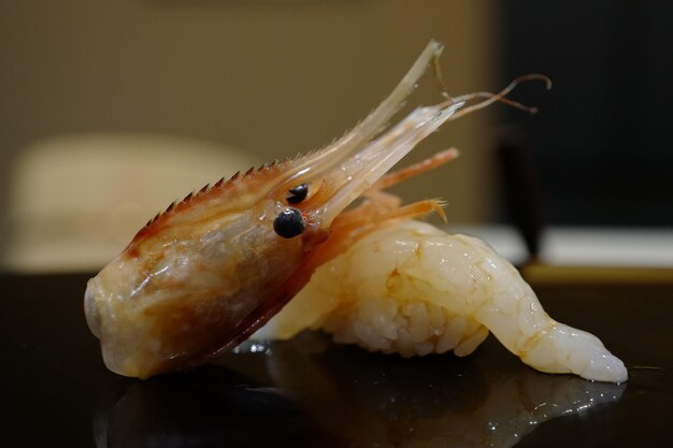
Query: For this image, determine the depth of the shrimp at (255, 241). (in inches)
Result: 9.7
Query: How much does the shrimp at (255, 241) measure along its longest side, in inches?
Result: 4.0
Query: Grasp planning: width of the shrimp nigiri sushi, in inches?
Result: 1.0
Query: So how far away from us is the shrimp nigiri sushi in this picture, in inches?
Result: 10.0
